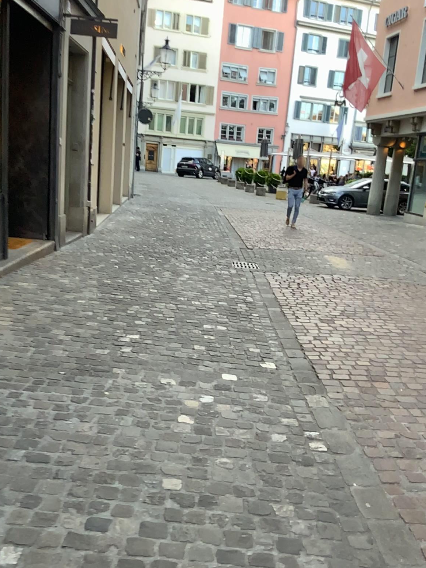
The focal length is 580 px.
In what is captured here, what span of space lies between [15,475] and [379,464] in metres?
1.64

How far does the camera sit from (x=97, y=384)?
3.35 meters

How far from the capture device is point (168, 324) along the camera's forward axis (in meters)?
4.68

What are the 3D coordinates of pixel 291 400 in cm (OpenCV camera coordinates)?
(46, 69, 342)

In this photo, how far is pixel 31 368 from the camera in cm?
347

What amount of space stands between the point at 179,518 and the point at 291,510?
1.51ft

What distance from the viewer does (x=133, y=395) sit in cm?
326

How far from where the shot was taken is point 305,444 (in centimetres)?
289

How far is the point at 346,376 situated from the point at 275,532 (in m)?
1.85

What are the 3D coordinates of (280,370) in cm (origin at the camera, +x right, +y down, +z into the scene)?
(46, 59, 390)

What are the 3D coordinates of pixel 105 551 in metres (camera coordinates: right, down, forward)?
(-0.36, 0.89, 1.95)

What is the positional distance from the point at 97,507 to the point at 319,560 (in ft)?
2.71

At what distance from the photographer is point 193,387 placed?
346cm

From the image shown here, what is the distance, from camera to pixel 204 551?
2.01 meters

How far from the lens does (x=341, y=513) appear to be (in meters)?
2.33

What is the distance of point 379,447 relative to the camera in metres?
2.92
